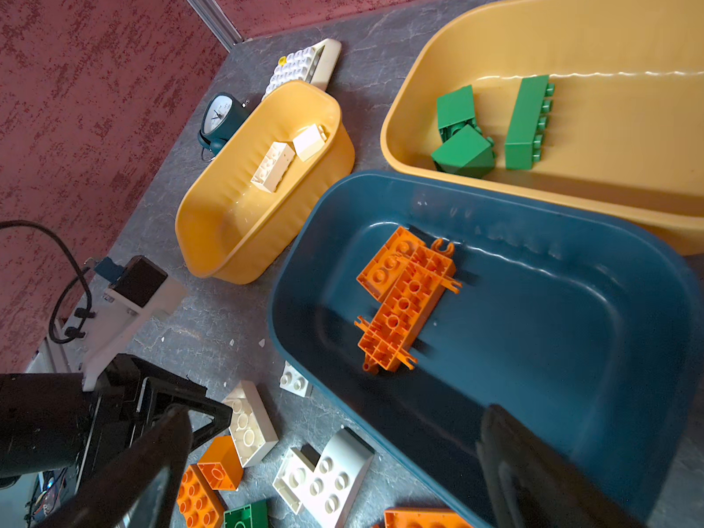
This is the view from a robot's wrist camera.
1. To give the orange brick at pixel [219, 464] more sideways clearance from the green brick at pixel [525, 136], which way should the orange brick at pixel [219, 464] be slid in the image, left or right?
Left.
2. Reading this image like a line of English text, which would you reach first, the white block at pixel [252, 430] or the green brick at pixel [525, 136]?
The white block.
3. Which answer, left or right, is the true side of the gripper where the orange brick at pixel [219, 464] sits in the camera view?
Left.
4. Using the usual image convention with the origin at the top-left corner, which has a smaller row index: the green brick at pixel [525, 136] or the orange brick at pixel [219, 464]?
The green brick.
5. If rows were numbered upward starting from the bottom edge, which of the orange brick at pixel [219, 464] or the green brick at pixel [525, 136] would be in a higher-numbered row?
The green brick.
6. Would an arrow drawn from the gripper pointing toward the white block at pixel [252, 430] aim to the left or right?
Left.
